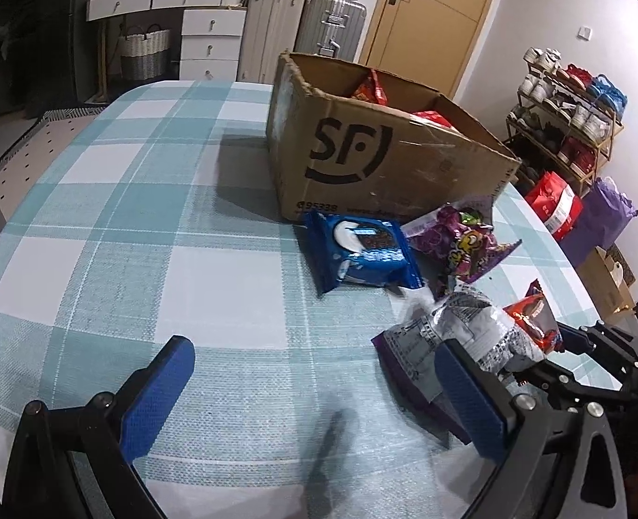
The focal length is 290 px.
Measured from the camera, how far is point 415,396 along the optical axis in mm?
143

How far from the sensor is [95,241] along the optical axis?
0.546ft

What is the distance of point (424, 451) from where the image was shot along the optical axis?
0.130 meters

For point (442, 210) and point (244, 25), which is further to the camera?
point (244, 25)

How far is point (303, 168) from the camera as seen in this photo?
183mm

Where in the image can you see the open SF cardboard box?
(384,158)

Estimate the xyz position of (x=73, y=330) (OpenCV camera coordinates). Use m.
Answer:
(-0.147, 0.043, 0.123)

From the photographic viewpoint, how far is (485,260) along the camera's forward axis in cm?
18.9

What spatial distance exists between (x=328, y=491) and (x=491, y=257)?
0.612ft

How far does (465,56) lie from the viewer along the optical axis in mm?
1780

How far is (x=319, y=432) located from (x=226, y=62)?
1744 millimetres

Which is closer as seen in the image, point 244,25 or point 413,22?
point 244,25

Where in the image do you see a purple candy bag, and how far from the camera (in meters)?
(459, 243), 0.197 meters

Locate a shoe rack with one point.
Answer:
(567, 111)

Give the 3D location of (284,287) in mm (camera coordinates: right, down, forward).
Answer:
(-22, 18, 184)

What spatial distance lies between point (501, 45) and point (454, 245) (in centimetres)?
253.9

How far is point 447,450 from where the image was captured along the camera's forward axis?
0.131 m

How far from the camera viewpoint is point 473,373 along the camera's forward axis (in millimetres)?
79

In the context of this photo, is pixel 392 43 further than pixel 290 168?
Yes

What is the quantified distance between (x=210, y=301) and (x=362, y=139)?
0.137m

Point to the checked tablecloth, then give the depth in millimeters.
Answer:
(135, 224), 186 millimeters

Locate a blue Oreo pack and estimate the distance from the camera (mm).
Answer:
[362, 255], 179 mm
